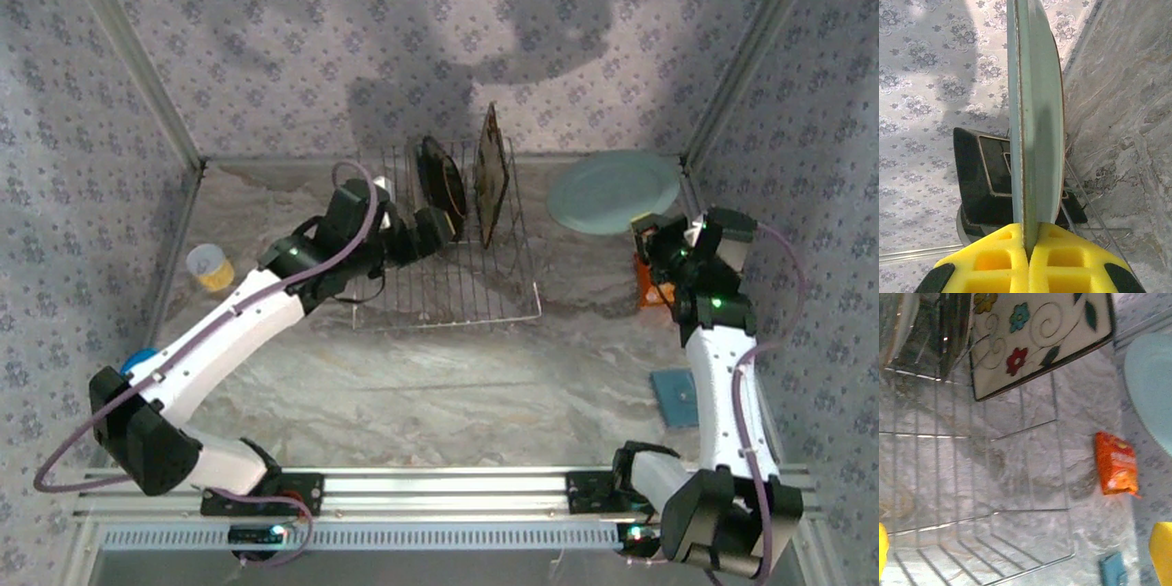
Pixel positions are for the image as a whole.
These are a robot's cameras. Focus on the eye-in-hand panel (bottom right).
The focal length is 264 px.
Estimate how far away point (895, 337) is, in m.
0.211
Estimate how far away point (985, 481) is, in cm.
39.7
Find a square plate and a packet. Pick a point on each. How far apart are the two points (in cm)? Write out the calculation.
Square plate: at (1038, 324), depth: about 30.8 cm
Packet: at (1116, 472), depth: about 54.9 cm
Gap in the image plane: about 27.5 cm
Depth gap = 54.9 - 30.8 = 24.1 cm
Straight-line distance = sqrt(gap in the image plane^2 + depth gap^2) = sqrt(27.5^2 + 24.1^2) = 36.6 cm
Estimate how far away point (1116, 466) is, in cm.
55.3
